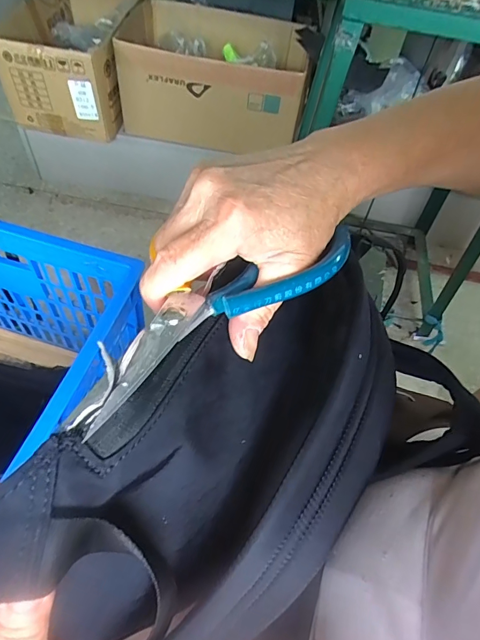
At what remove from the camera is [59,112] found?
119.9 centimetres

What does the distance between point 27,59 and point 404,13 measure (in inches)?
36.81

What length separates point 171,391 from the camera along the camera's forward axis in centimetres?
18.1

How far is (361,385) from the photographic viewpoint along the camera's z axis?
0.23m

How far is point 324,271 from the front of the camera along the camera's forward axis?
8.20 inches

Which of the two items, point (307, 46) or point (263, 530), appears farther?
point (307, 46)

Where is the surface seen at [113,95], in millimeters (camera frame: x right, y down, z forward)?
(-365, -644, 1208)

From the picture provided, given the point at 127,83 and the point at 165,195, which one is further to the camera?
the point at 165,195

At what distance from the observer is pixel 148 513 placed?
18.5 cm

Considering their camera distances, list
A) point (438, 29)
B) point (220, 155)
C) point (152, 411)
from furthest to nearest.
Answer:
point (220, 155) → point (438, 29) → point (152, 411)

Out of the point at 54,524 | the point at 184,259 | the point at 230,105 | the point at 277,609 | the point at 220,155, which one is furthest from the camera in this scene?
the point at 220,155

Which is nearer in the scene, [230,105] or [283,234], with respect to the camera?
[283,234]

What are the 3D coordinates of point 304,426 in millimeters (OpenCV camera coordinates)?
(46, 76, 292)

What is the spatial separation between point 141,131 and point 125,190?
0.24m

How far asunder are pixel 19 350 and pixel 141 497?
992 mm

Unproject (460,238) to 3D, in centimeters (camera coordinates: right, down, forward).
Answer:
(76.7, -28.1, 145.3)

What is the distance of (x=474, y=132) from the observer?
0.816ft

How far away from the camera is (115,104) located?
4.010 ft

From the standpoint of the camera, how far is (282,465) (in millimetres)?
279

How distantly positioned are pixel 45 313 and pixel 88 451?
848 mm

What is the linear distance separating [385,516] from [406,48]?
3.820ft

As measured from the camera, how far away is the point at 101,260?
2.337 feet

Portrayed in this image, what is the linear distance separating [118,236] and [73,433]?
1283 mm
